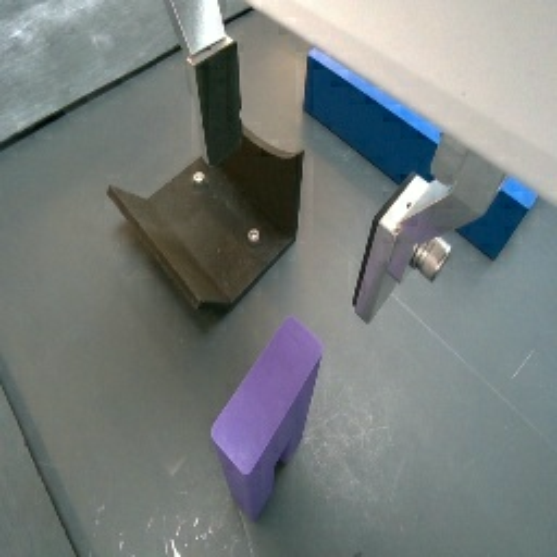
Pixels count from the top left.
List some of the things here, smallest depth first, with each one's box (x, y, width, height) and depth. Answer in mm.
- purple block: [211, 318, 111, 202], 148 mm
- black metal bracket: [109, 128, 193, 179], 299 mm
- blue rectangular block: [305, 48, 232, 211], 316 mm

